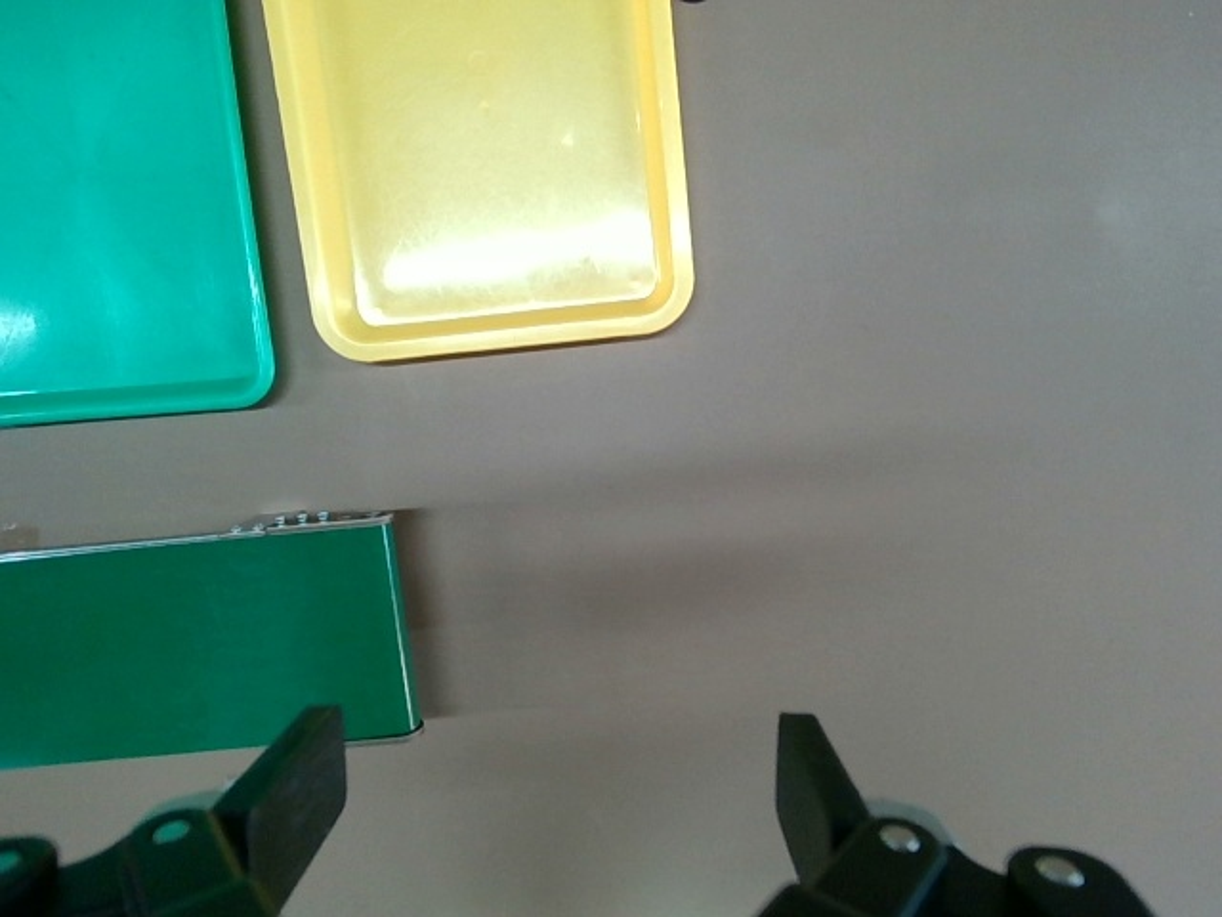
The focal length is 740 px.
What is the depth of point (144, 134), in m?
0.52
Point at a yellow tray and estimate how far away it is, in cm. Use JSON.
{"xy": [489, 182], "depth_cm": 52.0}
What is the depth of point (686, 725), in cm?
58.2
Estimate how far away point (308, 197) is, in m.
0.50
